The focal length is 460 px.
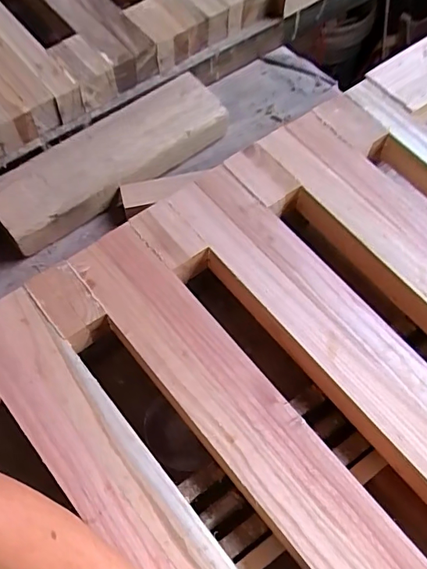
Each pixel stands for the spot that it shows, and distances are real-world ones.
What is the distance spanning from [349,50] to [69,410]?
169.0 cm

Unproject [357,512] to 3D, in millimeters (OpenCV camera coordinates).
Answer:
(156, 245, 458)

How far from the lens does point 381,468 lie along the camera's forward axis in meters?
0.549

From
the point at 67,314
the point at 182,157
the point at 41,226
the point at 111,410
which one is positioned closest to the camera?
the point at 111,410

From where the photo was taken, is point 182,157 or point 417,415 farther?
point 182,157

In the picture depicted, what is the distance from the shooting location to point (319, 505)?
46.1 centimetres

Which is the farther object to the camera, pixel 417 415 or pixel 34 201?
pixel 34 201

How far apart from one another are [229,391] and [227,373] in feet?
0.079

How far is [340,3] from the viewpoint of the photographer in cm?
108.6

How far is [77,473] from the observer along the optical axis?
0.472 meters

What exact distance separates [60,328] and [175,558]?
1.030 feet

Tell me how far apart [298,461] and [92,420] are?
0.240 m

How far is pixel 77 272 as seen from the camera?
0.623 m

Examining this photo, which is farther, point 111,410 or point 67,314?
point 67,314

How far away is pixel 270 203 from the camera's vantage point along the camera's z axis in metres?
0.706

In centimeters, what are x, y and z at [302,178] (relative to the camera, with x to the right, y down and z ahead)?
(12.0, -12.7, 72.5)

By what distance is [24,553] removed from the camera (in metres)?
0.265

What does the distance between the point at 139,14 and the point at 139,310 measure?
555 mm

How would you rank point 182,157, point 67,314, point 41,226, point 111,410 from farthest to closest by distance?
point 182,157 → point 41,226 → point 67,314 → point 111,410

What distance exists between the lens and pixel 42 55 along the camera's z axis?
2.896 feet

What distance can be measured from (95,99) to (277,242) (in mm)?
413

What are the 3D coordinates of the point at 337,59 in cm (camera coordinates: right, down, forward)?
(39.8, -68.2, 186.2)

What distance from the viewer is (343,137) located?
77.5cm
